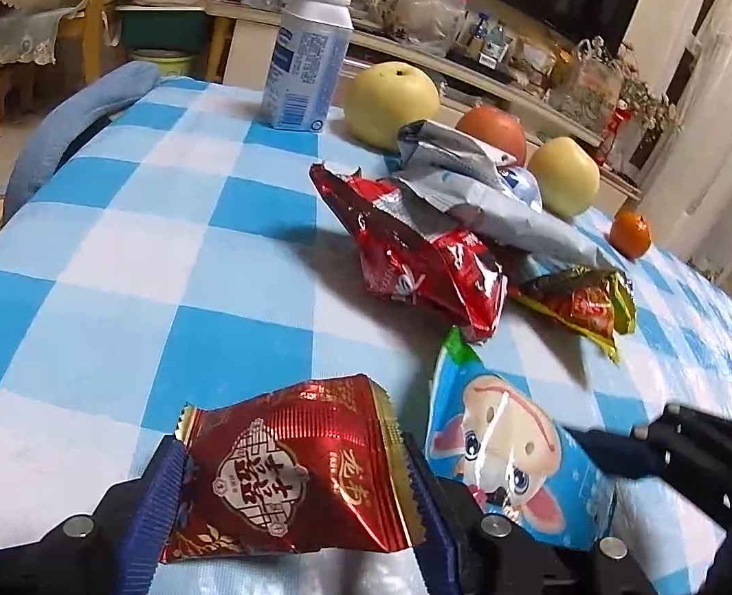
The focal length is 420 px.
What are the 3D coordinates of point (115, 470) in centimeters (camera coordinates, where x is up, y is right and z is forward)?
(-5.1, -7.3, 10.1)

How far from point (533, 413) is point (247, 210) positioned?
0.560ft

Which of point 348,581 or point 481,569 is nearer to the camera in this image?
point 481,569

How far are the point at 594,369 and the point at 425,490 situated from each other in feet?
0.636

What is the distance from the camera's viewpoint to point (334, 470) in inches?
3.51

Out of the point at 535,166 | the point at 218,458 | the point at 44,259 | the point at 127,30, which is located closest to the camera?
the point at 218,458

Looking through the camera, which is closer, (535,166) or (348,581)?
(348,581)

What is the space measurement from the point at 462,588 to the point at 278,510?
48 mm

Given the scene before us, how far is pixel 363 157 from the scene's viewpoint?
0.325m

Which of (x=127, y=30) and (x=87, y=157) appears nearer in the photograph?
(x=87, y=157)

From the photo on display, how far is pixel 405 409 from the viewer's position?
160 mm

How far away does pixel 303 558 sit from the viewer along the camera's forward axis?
0.344 feet

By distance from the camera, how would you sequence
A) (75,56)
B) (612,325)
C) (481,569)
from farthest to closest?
(75,56) > (612,325) > (481,569)

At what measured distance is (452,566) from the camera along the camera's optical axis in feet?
0.220

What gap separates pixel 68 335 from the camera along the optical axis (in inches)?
4.97

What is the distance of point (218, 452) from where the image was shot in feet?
0.318

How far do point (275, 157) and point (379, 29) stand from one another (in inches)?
46.08

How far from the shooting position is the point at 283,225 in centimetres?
21.9

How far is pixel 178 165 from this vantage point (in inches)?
9.17

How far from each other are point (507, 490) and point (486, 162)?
0.153m

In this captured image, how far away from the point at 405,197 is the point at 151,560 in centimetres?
18.1

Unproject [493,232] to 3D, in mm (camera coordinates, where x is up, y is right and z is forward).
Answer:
(31, 60, 191)

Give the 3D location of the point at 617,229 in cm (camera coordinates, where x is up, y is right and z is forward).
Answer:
(8.3, 29.2, 41.9)
